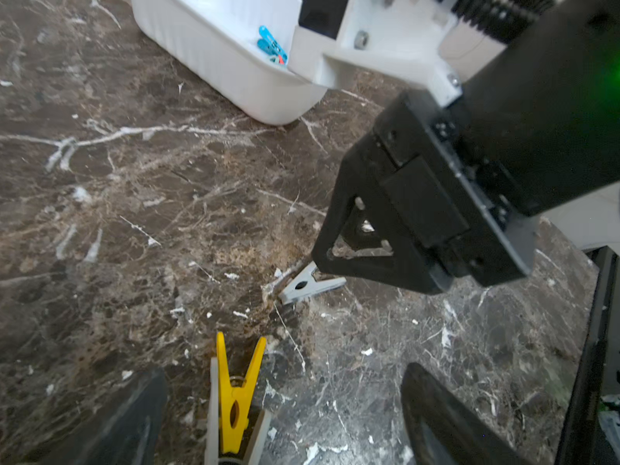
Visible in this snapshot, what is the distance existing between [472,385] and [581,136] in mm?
207

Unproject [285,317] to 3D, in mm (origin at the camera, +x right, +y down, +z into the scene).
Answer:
(-19, 57, 188)

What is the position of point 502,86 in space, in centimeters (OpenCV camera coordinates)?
(6.3, -4.5, 9.3)

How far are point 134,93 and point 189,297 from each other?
0.198 m

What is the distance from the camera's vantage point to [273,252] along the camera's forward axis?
21.0 centimetres

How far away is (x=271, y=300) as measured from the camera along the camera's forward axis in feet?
0.619

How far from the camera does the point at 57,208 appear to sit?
0.515ft

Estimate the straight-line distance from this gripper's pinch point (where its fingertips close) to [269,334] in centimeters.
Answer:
8.5

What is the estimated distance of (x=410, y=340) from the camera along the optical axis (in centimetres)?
22.3

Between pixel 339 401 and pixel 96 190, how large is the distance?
8.61 inches

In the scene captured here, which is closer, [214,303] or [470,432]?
[470,432]

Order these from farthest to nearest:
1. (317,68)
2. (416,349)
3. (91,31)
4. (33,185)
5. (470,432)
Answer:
(91,31)
(416,349)
(33,185)
(317,68)
(470,432)

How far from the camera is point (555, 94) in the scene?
84 millimetres

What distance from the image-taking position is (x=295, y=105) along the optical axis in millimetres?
270

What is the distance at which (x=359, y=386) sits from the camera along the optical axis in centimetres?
18.6

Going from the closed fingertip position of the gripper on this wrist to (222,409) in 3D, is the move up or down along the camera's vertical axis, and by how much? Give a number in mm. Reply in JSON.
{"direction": "down", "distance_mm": 38}

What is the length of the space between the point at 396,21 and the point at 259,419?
0.199 metres

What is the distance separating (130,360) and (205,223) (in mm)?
98

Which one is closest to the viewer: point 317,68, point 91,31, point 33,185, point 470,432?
point 470,432

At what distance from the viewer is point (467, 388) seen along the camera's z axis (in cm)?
22.3

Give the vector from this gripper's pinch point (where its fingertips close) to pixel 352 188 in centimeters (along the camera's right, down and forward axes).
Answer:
(2.9, -6.9, 2.7)

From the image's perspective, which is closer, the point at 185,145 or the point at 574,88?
the point at 574,88

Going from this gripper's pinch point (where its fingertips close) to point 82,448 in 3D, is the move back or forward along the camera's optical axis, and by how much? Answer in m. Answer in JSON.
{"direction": "back", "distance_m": 0.045}

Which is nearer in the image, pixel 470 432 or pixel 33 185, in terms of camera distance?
pixel 470 432

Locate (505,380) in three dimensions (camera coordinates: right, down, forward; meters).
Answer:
(0.165, 0.118, 0.243)

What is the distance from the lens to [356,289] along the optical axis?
0.737ft

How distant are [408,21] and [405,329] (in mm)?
197
